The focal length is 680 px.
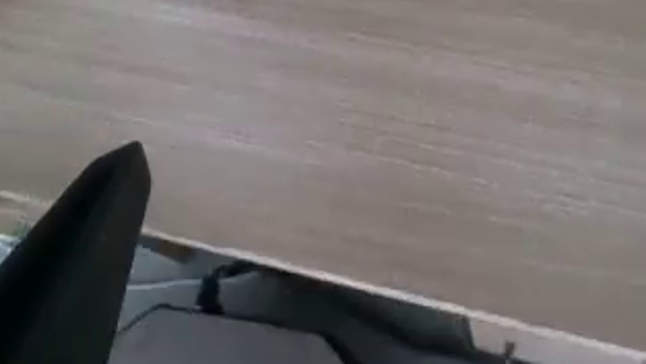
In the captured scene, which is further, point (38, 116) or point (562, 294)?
point (38, 116)

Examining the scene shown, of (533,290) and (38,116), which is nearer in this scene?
(533,290)

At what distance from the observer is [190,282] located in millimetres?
1093

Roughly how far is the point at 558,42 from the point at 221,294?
83.1 cm

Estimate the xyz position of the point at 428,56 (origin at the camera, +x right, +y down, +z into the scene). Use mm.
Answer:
(61, -72, 391)

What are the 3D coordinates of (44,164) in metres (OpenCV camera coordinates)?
(-0.163, -0.010, 0.406)

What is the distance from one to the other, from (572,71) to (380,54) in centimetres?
10.9

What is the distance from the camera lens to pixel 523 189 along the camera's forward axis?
35.8 centimetres

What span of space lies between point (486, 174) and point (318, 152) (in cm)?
9.3

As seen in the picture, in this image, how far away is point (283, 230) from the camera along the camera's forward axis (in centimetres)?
37.1

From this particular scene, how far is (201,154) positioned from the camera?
0.393 metres

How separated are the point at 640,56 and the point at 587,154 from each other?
66 millimetres

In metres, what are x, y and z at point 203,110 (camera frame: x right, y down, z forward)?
(-0.069, -0.042, 0.401)

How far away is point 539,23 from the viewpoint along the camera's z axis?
387mm

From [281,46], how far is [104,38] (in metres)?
0.113

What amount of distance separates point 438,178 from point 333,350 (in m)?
0.702

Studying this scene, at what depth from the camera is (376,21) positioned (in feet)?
1.325

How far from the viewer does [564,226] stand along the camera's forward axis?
34.8 centimetres

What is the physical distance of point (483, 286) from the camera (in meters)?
0.345

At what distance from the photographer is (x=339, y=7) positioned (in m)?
0.411
